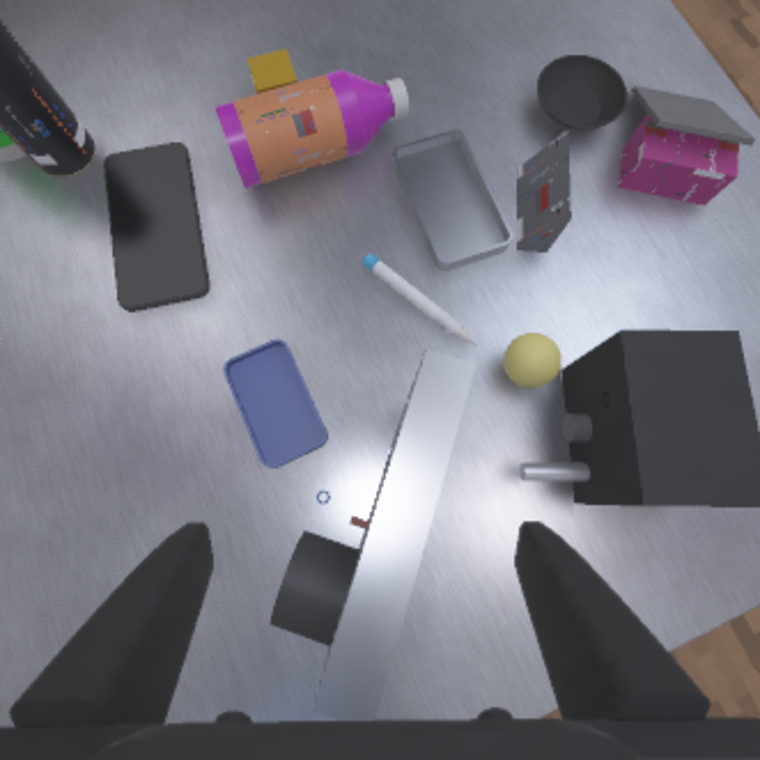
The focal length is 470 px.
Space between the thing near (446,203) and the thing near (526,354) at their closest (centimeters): 8.0
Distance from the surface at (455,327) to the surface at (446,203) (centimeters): 12.1
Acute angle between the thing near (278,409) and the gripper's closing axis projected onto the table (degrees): 64
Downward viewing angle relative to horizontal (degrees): 76
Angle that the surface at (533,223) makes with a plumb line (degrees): 28
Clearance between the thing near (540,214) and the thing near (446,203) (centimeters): 0.7
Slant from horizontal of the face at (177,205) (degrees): 0
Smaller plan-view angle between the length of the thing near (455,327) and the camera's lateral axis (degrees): 41
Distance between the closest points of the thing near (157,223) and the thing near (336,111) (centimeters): 3.9
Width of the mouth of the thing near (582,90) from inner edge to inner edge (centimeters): 7.9
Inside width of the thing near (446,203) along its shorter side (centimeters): 6.3
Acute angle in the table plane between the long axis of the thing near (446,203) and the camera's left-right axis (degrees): 70
